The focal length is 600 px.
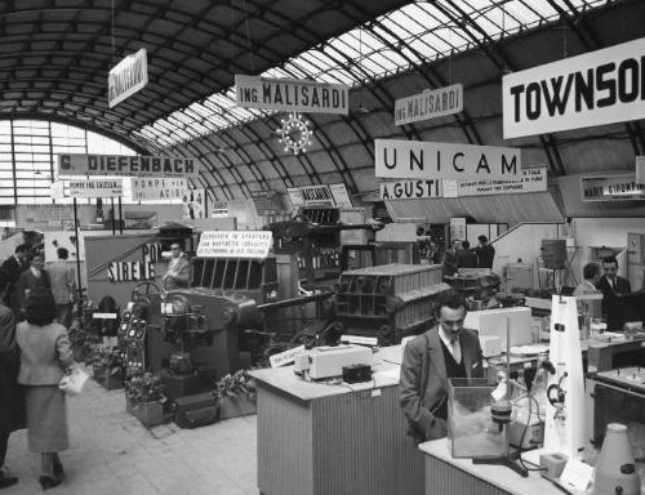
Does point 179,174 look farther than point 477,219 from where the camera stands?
No

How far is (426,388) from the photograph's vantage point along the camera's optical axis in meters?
3.65

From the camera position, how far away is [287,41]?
777 inches

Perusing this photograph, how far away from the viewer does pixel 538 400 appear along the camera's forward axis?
297cm

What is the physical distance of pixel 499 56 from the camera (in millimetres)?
16422

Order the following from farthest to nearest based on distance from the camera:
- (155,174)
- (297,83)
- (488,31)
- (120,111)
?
1. (120,111)
2. (488,31)
3. (155,174)
4. (297,83)

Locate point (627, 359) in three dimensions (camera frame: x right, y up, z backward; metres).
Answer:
(2.86, -1.04, -5.59)

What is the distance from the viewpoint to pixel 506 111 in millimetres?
4159

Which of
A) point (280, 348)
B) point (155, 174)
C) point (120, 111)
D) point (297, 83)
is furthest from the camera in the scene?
point (120, 111)

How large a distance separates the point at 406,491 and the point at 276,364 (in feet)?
4.73

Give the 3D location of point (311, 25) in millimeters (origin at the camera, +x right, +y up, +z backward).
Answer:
(-334, 6820, -18266)

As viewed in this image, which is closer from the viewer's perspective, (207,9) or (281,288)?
(281,288)

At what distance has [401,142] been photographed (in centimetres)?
818

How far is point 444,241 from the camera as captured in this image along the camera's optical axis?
20.4 meters

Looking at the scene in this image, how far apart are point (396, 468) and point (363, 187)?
836 inches

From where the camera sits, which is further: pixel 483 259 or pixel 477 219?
pixel 477 219

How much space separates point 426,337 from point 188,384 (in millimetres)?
4201

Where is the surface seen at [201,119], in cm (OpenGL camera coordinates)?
(-594, 633, -2949)

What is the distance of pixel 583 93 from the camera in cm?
367

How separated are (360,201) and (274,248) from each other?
658 inches

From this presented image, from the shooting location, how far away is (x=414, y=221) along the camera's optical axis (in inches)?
846

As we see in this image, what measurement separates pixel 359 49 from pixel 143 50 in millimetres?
12700

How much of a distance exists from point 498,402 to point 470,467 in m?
0.35
